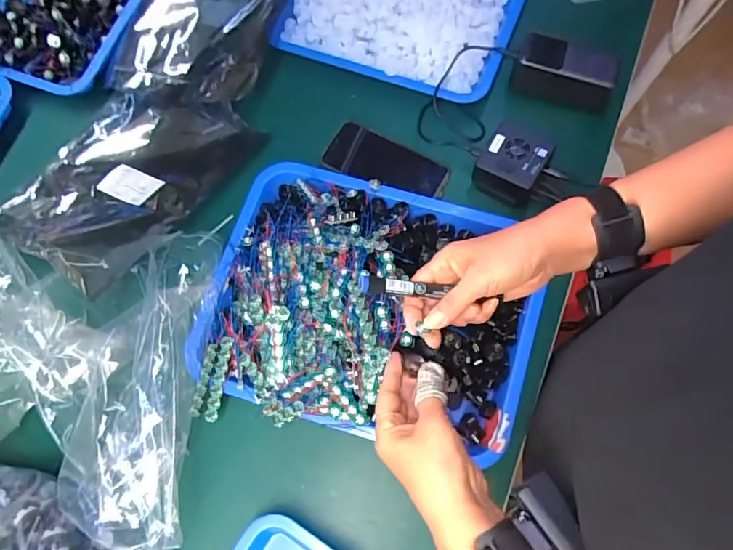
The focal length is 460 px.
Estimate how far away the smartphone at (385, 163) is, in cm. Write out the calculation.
Edges: (330, 142), (446, 181)
Actual size across the line of sight ≈ 16.2 cm
Size in the image = √((446 − 330)² + (181 − 142)²) = 122 px
Distance = focal length × actual size ÷ size in the image = 460 × 16.2 ÷ 122 = 61.1 cm
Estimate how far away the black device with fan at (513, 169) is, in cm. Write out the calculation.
Edges: (531, 130), (491, 196)
Actual size across the line of sight ≈ 9.8 cm
Size in the image = √((531 − 491)² + (196 − 130)²) = 77 px
Distance = focal length × actual size ÷ size in the image = 460 × 9.8 ÷ 77 = 58.5 cm
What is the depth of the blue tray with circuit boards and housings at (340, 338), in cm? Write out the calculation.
Edges: (214, 279), (530, 359)
Actual size across the line of sight ≈ 37.0 cm
Size in the image = √((530 − 214)² + (359 − 279)²) = 326 px
Distance = focal length × actual size ÷ size in the image = 460 × 37.0 ÷ 326 = 52.2 cm
